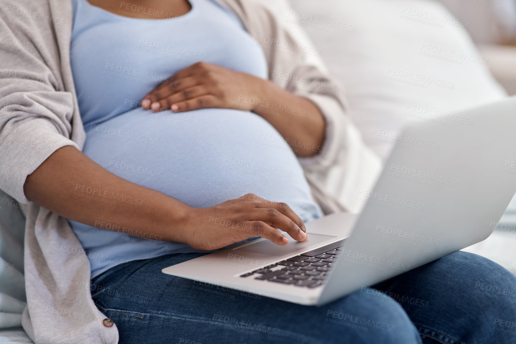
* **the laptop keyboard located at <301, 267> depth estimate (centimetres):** 88.0
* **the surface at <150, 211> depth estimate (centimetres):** 100.7
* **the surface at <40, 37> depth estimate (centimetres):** 113.2
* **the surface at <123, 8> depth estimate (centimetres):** 125.6
